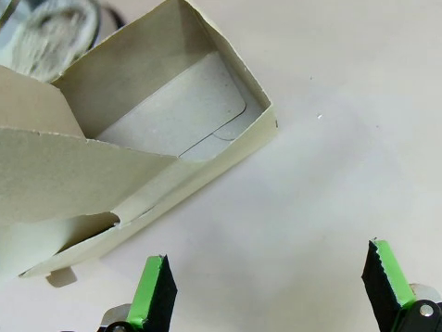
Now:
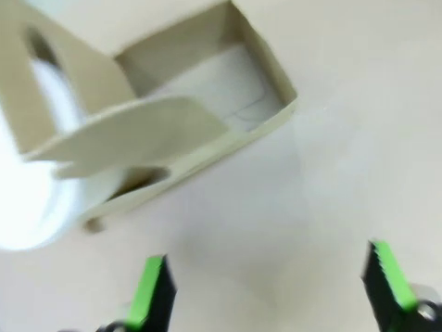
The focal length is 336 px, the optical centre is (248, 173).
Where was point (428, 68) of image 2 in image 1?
[438, 56]
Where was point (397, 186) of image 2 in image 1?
[415, 203]
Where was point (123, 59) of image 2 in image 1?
[68, 82]
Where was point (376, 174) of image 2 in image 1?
[388, 191]
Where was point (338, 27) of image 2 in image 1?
[326, 19]
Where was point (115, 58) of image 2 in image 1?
[54, 84]
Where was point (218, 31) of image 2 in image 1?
[179, 38]
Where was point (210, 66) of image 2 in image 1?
[182, 81]
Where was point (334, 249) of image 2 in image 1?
[344, 284]
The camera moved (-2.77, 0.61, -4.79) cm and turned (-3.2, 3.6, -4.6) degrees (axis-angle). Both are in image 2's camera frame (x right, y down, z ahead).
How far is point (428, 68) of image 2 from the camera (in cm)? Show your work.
Match in image 1: (438, 56)
Lens distortion: too large to triangulate
Depth by eye ≈ 28.2 cm
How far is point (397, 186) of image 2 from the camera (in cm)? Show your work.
Match in image 1: (415, 203)
Lens distortion: too large to triangulate
Depth by eye ≈ 28.5 cm
